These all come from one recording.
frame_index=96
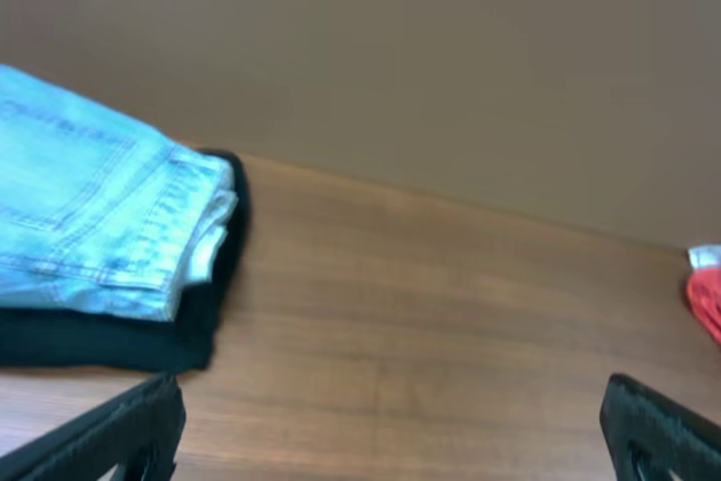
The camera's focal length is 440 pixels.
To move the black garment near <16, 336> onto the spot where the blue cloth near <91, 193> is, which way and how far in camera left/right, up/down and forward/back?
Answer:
right 14 millimetres, up 110 millimetres and forward 58 millimetres
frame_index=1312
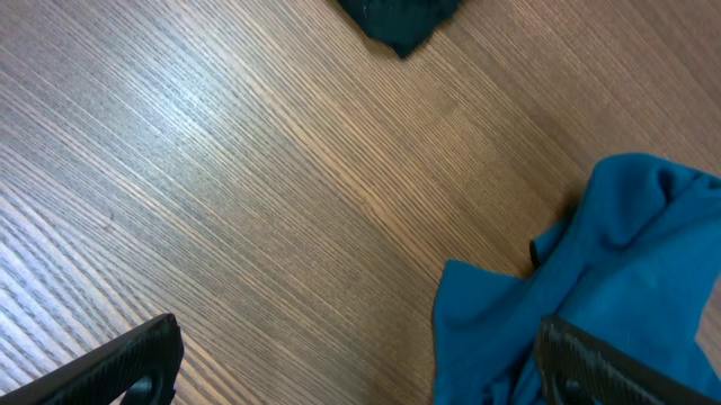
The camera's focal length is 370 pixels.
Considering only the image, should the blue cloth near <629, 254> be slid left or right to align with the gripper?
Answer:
left
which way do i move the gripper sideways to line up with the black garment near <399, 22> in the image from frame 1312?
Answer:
right
